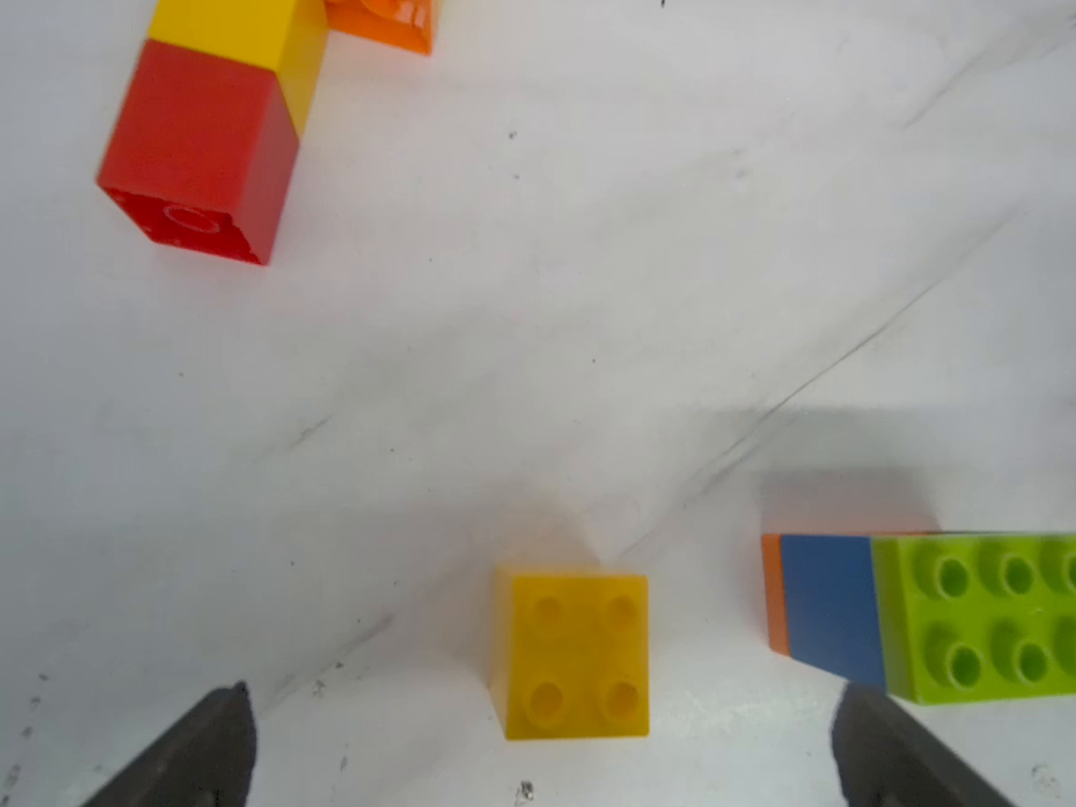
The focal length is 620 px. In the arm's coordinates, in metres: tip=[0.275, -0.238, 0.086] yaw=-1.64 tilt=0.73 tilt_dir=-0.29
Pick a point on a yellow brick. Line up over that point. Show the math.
Yellow brick: at (569, 616)
Going straight down, the gripper lands at: (513, 676)
Offset right in the picture ≈ 0.012 m
Offset up in the picture ≈ 0.011 m
Picture right, in the arm's axes = (cos(yaw), sin(yaw)) = (cos(-1.64), sin(-1.64)) = (-0.069, -0.998)
Picture up, in the arm's axes = (-sin(yaw), cos(yaw)) = (0.998, -0.069)
Move = offset right × picture right + offset up × picture up = 0.012 × (-0.069, -0.998) + 0.011 × (0.998, -0.069) = (0.010, -0.013) m
New position = tip + move = (0.275, -0.238) + (0.010, -0.013) = (0.285, -0.251) m
Distance to move = √(0.010² + (-0.013)²) = 0.016 m
Lined up before moving (within 0.02 m)? 0.016 < 0.02, so yes
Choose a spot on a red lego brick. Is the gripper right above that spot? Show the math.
Red lego brick: at (202, 150)
Going straight down, the gripper lands at: (513, 676)
Offset right in the picture ≈ -0.076 m
Offset up in the picture ≈ 0.111 m
Picture right, in the arm's axes = (cos(yaw), sin(yaw)) = (cos(-1.64), sin(-1.64)) = (-0.069, -0.998)
Picture up, in the arm's axes = (-sin(yaw), cos(yaw)) = (0.998, -0.069)
Move = offset right × picture right + offset up × picture up = -0.076 × (-0.069, -0.998) + 0.111 × (0.998, -0.069) = (0.116, 0.068) m
New position = tip + move = (0.275, -0.238) + (0.116, 0.068) = (0.391, -0.170) m
Distance to move = √(0.116² + 0.068²) = 0.134 m
Lined up (within 0.02 m)? 0.134 ≥ 0.02, so no
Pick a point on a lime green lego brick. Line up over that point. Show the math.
Lime green lego brick: at (1009, 616)
Going straight down, the gripper lands at: (513, 676)
Offset right in the picture ≈ 0.106 m
Offset up in the picture ≈ 0.010 m
Picture right, in the arm's axes = (cos(yaw), sin(yaw)) = (cos(-1.64), sin(-1.64)) = (-0.069, -0.998)
Picture up, in the arm's axes = (-sin(yaw), cos(yaw)) = (0.998, -0.069)
Move = offset right × picture right + offset up × picture up = 0.106 × (-0.069, -0.998) + 0.010 × (0.998, -0.069) = (0.003, -0.106) m
New position = tip + move = (0.275, -0.238) + (0.003, -0.106) = (0.278, -0.344) m
Distance to move = √(0.003² + (-0.106)²) = 0.106 m
Lined up before moving (within 0.02 m)? 0.106 ≥ 0.02, so no
